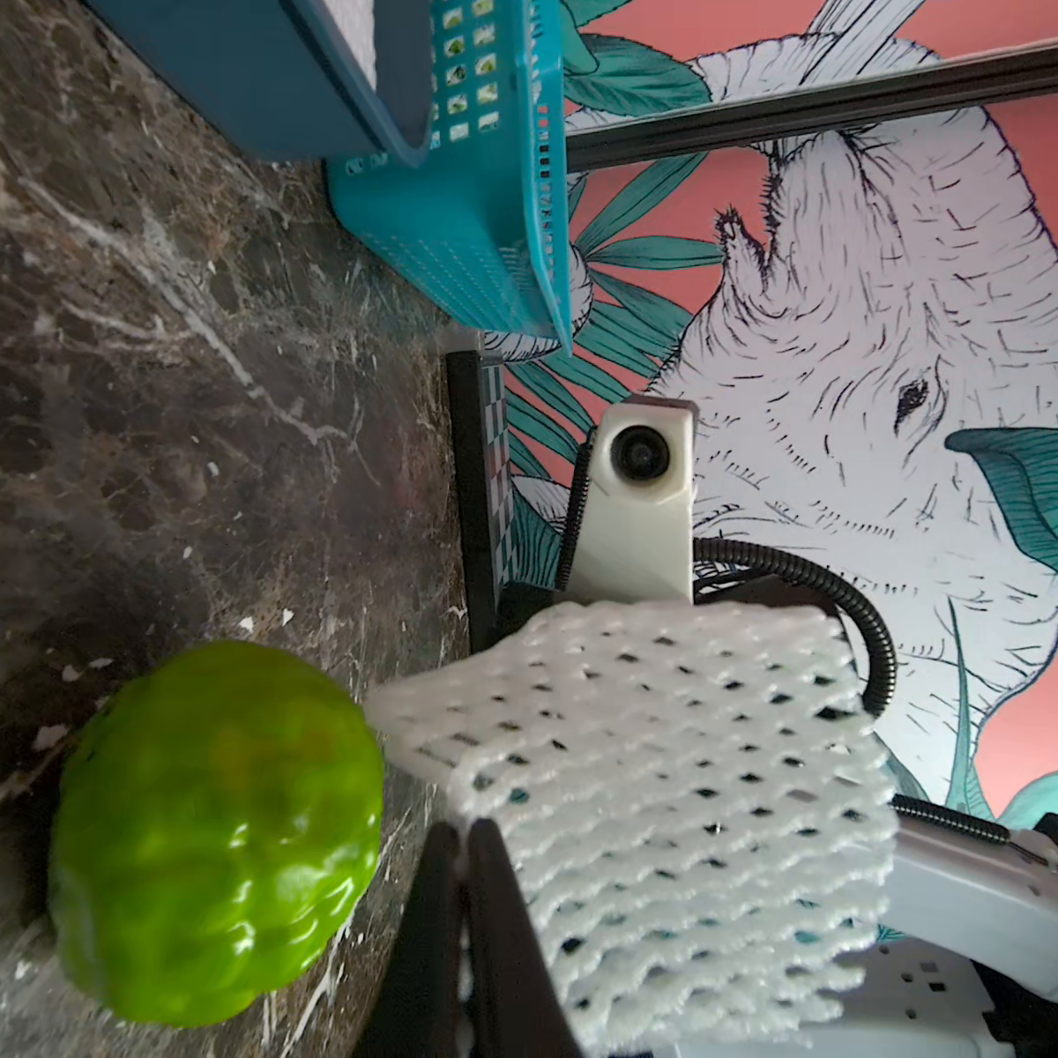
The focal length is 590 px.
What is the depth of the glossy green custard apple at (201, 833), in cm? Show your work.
Actual size ≈ 6.7 cm
Endpoints: (56, 816), (378, 854)
Size in the image = √((378 − 56)² + (854 − 816)²) = 324 px
Depth = focal length × actual size ÷ size in the image = 590 × 6.7 ÷ 324 = 12.2 cm
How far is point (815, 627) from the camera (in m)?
0.13
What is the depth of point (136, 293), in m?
0.17
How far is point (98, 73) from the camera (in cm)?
15.8
